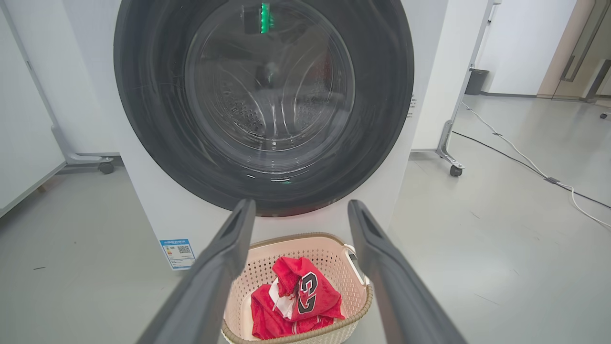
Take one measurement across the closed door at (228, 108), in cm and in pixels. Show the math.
Physical size ≈ 45.3 cm
Edge pixels: (124, 108), (408, 108)
Apparent size = 408 - 124 = 284 px
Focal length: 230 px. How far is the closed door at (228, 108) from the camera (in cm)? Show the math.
Depth = focal length * physical size / apparent size = 230 * 45.3 / 284 = 36.7 cm
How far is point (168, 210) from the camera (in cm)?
49.8
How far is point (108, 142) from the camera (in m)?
0.980
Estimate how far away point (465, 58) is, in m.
0.965
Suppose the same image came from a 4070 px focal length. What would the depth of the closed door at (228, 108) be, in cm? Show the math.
Depth = focal length * physical size / apparent size = 4070 * 45.3 / 284 = 649.2 cm
